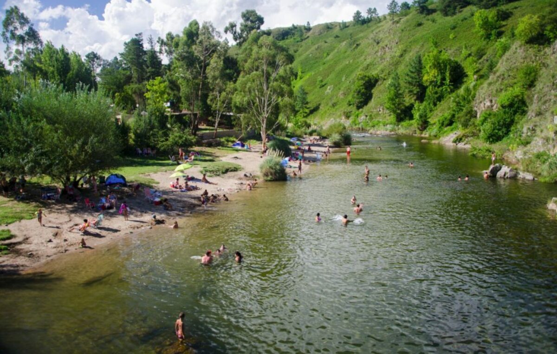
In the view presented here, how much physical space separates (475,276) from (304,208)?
16.8m

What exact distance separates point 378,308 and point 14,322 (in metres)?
16.1

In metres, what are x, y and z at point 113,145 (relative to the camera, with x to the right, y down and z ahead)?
(-15.02, -2.84, 33.34)

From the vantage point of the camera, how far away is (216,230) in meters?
28.4

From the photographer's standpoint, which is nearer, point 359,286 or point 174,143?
point 359,286

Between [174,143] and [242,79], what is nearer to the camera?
[174,143]

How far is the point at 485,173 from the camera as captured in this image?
151ft

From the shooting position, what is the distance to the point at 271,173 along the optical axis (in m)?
47.4

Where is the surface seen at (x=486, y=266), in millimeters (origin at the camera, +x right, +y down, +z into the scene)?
(12039, 5194, 21250)

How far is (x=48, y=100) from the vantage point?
30531mm

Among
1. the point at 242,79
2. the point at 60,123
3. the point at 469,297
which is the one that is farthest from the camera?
the point at 242,79

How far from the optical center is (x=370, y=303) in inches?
698

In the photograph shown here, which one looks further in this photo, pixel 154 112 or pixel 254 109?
pixel 254 109

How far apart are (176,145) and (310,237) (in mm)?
34270

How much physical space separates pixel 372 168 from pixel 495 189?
724 inches

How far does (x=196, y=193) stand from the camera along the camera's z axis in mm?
38469

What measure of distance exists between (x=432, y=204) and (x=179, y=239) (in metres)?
23.3

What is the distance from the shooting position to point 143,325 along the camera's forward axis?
15898 mm

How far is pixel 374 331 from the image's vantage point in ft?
51.0

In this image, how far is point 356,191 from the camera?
40438mm

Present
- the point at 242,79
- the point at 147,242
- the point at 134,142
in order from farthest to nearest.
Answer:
the point at 242,79 > the point at 134,142 > the point at 147,242

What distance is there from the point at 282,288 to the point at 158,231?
12953 millimetres

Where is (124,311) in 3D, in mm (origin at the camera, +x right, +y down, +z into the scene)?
(-7093, 6194, 16938)
